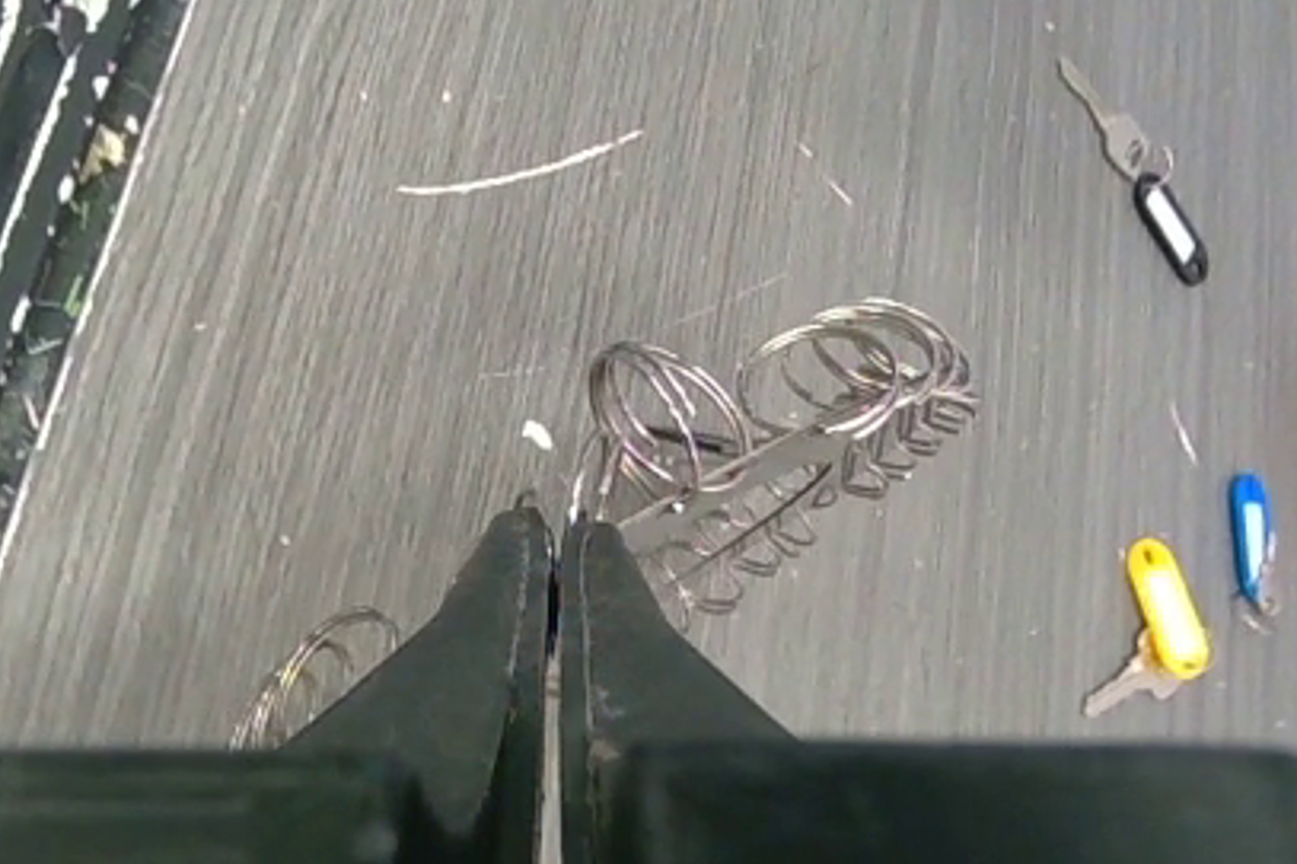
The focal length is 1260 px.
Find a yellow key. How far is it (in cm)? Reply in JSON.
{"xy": [1180, 648], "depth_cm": 42.3}
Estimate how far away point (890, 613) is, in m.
0.375
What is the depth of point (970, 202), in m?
0.426
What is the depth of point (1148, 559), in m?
0.437
